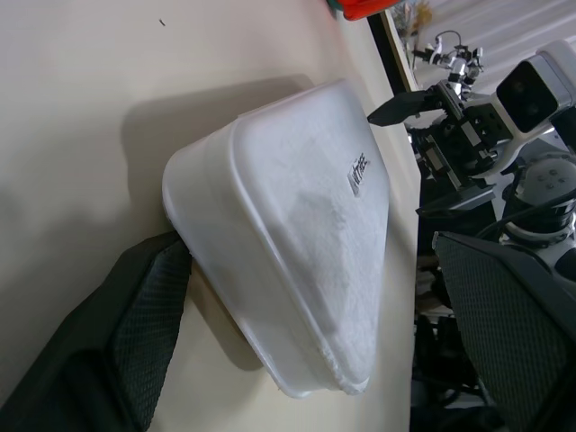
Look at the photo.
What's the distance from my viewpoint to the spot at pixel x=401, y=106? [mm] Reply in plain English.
The camera sees the spot at pixel x=401, y=106 at a depth of 277 millimetres.

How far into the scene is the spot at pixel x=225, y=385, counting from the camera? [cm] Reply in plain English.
The z-distance from the camera to the spot at pixel x=225, y=385 is 9.6 centimetres.

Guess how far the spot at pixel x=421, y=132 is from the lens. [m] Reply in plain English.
The estimated depth of the spot at pixel x=421, y=132 from the camera is 0.297 metres.

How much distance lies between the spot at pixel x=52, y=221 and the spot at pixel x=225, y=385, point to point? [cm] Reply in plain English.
From the spot at pixel x=52, y=221 to the spot at pixel x=225, y=385 it is 6.0 centimetres.

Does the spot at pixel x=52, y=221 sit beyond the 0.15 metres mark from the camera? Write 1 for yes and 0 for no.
0

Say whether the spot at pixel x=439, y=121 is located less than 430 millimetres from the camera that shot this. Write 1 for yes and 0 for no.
1

